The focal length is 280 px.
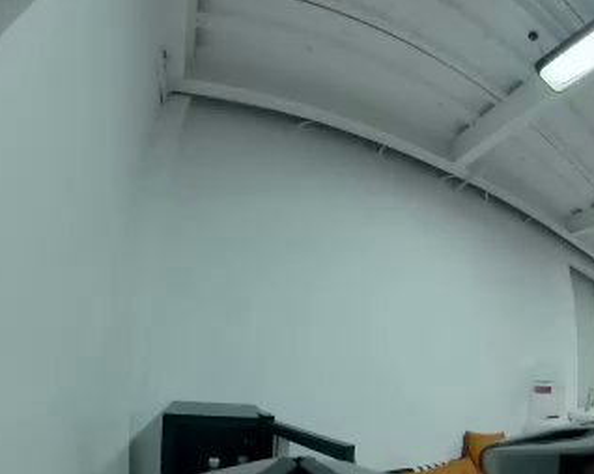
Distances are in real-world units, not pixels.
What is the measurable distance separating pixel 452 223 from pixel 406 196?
45.2 centimetres

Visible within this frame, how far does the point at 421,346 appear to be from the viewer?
1.54 metres

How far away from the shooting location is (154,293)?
120.8 cm

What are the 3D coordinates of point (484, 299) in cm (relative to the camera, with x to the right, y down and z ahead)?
(141.9, 39.9, 188.0)

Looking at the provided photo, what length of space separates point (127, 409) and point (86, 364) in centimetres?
25.7

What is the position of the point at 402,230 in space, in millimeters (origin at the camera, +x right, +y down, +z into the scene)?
(687, -61, 1833)

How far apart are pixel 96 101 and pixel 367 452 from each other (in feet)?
6.38

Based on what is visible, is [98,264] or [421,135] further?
[421,135]

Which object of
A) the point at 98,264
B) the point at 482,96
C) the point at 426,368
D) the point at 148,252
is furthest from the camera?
the point at 482,96

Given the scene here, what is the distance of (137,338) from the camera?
1058 millimetres

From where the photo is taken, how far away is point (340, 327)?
142.6 centimetres

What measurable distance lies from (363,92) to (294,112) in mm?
460

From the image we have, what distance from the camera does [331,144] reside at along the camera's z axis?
1.92 meters

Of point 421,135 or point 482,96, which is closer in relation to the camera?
point 482,96

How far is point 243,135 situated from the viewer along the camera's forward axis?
1.73 m

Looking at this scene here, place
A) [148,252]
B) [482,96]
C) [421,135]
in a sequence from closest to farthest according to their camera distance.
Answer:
[148,252] → [482,96] → [421,135]

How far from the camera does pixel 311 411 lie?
1.20 meters

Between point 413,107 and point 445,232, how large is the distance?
2.926 feet

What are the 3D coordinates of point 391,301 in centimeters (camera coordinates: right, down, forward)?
(56.0, 36.1, 159.2)

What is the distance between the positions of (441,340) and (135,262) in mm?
1806

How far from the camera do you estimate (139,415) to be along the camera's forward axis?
37.85 inches

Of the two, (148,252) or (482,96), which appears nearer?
(148,252)

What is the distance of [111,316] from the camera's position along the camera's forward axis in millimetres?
1057
